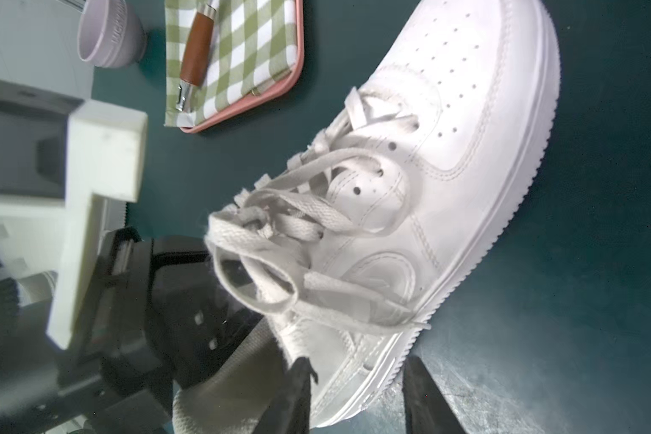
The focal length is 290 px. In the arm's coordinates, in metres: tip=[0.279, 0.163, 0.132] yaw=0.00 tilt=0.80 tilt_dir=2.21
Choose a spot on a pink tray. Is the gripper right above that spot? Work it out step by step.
Pink tray: at (287, 83)
Going straight down, the gripper lands at: (421, 328)
Gap right in the picture ~ -0.134 m
Gap up in the picture ~ 0.195 m
Picture right, in the arm's axes = (cos(yaw), sin(yaw)) = (cos(0.00), sin(0.00)) = (1.000, 0.000)
Picture up, in the arm's axes = (-sin(yaw), cos(yaw)) = (0.000, 1.000)
Move = gap right * picture right + gap up * picture up = -0.134 * (1.000, 0.000) + 0.195 * (0.000, 1.000) = (-0.134, 0.195) m
New position = tip + move = (0.279, 0.163) + (-0.134, 0.195) = (0.145, 0.358) m
Distance to move = sqrt((-0.134)**2 + 0.195**2) = 0.237 m
Lined up (within 0.02 m)? 0.237 >= 0.02, so no
